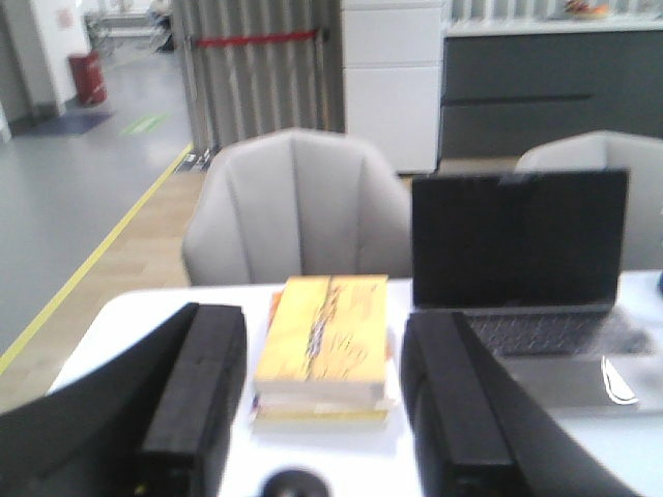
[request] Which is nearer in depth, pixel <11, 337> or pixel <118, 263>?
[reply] Closer: pixel <11, 337>
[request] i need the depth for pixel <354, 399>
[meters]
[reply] Approximately 0.562 m.
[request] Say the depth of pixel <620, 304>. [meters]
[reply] Somewhere near 0.754 m.
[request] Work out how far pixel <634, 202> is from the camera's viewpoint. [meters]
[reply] Estimated at 0.997 m.
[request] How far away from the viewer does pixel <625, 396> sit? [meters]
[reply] I'd say 0.594 m.
